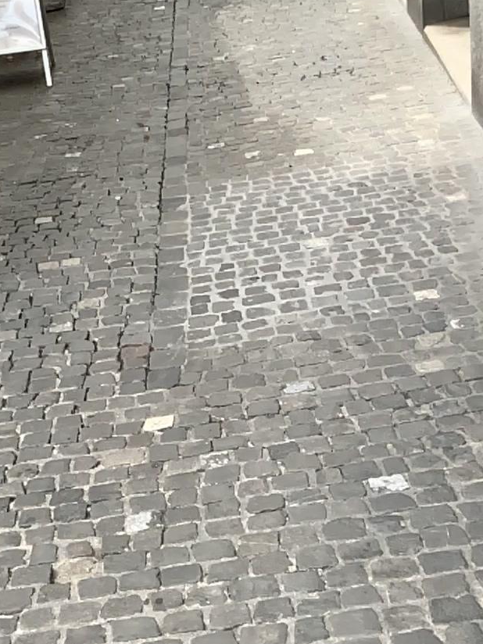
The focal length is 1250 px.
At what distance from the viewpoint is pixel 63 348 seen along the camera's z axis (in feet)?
14.4

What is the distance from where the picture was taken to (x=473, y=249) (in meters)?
4.82

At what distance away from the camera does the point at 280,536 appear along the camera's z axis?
3013mm

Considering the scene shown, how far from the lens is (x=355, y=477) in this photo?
3.26 metres

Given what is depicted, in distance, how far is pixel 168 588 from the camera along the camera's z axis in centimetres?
285

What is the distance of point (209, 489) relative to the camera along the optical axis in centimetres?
329

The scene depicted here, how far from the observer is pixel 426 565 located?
2819 millimetres
